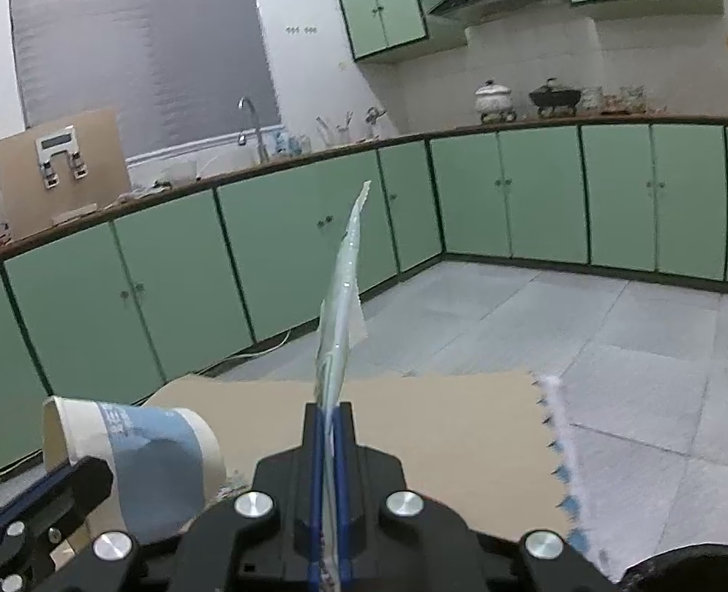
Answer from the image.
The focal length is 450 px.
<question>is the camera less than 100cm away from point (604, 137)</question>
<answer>no</answer>
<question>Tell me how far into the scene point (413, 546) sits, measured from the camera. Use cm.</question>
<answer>roughly 7.4cm</answer>
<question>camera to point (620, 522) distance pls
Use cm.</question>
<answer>roughly 76.4cm</answer>
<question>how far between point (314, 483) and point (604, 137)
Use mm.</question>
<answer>roughly 2144mm</answer>
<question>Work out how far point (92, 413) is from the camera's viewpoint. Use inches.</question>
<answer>roughly 5.9in</answer>
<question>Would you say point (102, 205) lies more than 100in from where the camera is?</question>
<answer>no</answer>
